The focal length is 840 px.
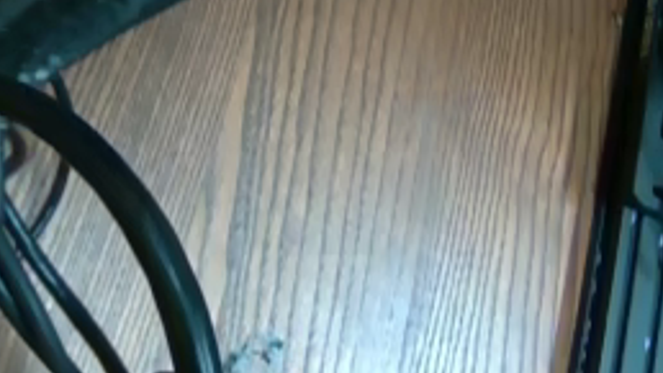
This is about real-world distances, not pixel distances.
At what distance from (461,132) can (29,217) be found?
21.0 centimetres

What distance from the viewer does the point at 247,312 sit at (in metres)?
0.354

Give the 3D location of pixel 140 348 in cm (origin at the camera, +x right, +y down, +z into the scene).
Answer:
(-7.7, 6.4, 33.0)

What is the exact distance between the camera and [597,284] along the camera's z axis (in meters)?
0.439

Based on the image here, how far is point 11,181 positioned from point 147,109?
0.208 ft

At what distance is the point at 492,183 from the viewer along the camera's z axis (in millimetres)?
423

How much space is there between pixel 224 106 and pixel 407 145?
93 millimetres

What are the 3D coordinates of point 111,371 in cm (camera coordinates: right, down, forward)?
(-8.3, 7.0, 31.3)

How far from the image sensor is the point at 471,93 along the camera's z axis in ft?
1.388

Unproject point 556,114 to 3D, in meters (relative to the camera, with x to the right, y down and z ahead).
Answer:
(0.114, -0.038, 0.447)

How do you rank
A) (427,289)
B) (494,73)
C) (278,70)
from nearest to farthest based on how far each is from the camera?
(278,70) < (427,289) < (494,73)

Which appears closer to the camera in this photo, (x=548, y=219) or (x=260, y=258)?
(x=260, y=258)

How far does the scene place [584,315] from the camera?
0.441m

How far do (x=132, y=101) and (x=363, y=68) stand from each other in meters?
0.114

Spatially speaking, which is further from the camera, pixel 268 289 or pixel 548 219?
pixel 548 219

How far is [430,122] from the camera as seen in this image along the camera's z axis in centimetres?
40.9

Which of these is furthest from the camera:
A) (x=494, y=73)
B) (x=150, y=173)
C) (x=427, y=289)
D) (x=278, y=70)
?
(x=494, y=73)

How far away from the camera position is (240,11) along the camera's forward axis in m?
0.366

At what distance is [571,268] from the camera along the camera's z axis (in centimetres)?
44.3

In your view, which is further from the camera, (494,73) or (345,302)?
(494,73)

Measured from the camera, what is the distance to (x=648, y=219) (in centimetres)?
44.4

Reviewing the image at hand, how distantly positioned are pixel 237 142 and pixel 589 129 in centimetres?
20.1

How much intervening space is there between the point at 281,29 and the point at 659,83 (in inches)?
7.92
